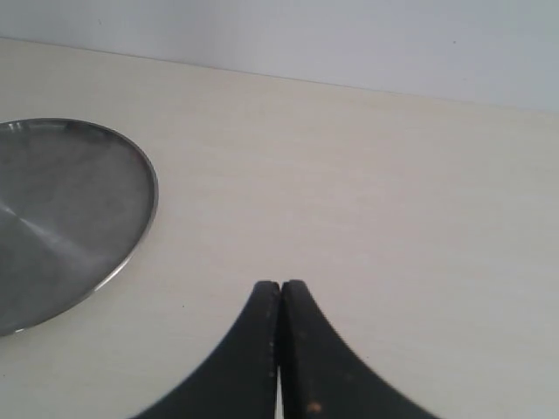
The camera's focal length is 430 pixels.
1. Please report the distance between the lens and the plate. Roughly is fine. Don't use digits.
Forty-one centimetres
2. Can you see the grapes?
No
